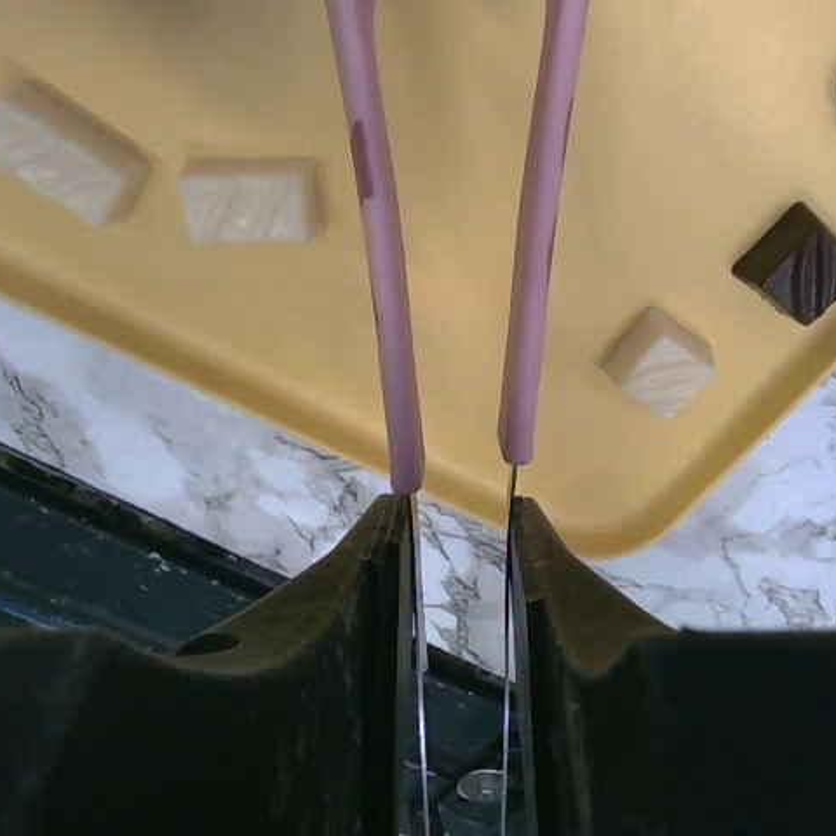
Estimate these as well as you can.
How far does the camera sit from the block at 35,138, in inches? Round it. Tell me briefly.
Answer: Roughly 7 inches from the viewpoint.
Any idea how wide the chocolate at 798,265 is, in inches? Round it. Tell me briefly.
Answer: Around 1 inch, I'd say.
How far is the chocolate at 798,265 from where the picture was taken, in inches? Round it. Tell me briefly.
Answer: 8 inches from the camera.
